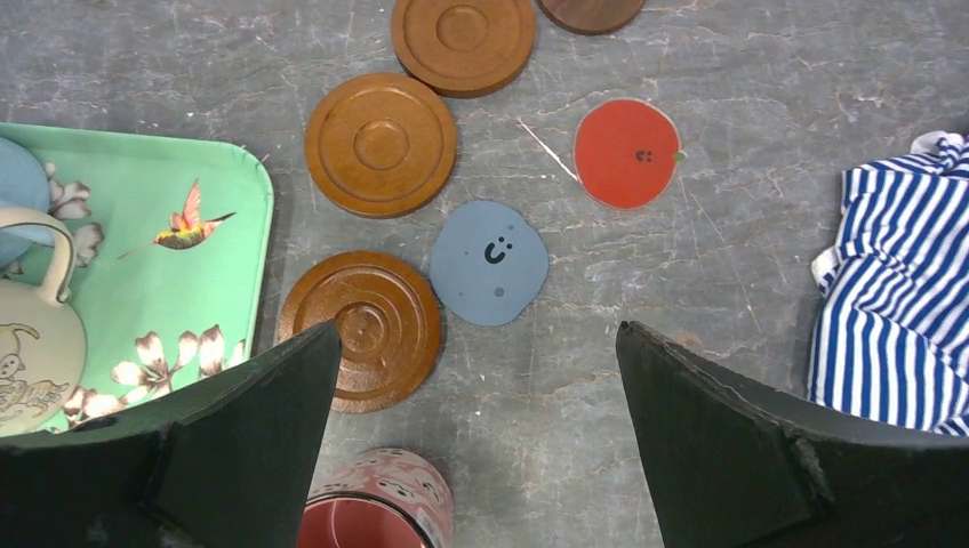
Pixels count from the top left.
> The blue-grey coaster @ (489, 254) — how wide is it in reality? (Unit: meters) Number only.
0.081
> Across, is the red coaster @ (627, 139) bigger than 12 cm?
No.
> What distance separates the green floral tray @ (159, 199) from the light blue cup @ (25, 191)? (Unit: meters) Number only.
0.077
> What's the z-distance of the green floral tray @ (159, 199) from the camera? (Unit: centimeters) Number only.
35.2
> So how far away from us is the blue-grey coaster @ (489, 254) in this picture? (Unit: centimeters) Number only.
35.2
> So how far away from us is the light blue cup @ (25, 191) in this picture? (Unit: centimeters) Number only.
32.8
